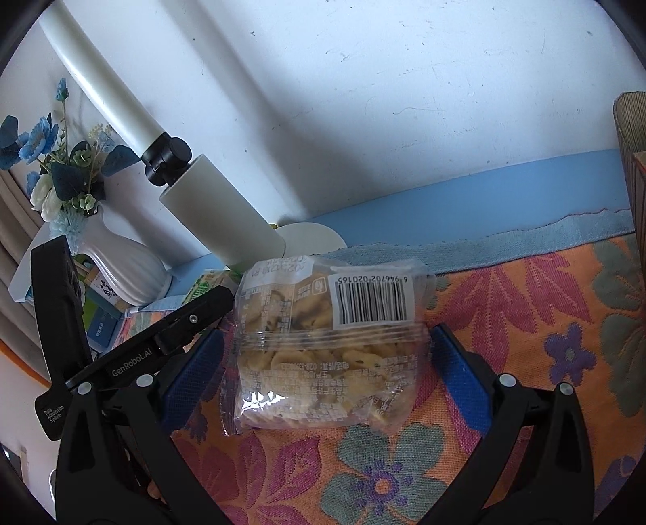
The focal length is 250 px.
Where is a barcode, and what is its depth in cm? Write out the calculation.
Pixel: (362, 301)
Opposite edges: (337, 303), (405, 299)
Span in pixels = sqrt((405 - 337)**2 + (303 - 299)**2) = 68 px
Actual span ~ 2.5 cm
Distance from the camera = focal length * actual span / span in pixels = 250 * 2.5 / 68 = 9.2 cm
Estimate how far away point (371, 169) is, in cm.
19.0
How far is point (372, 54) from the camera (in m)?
0.118
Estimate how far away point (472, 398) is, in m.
0.064
